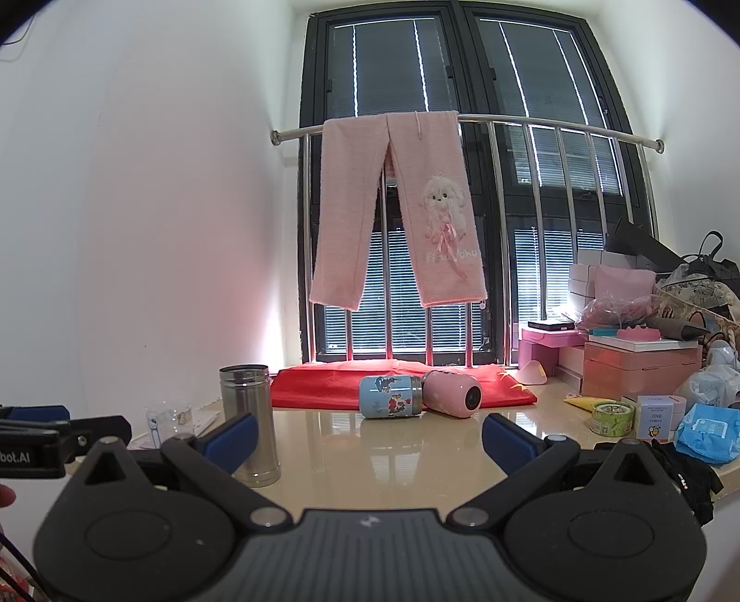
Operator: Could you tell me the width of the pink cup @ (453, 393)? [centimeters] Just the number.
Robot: 8.2
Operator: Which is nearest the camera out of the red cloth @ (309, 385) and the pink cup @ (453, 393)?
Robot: pink cup
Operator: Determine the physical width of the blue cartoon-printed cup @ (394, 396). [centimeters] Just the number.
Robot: 8.1
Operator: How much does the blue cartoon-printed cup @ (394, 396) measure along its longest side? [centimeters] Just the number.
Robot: 12.0
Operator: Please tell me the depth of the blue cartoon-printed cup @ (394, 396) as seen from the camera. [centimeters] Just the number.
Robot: 63.9
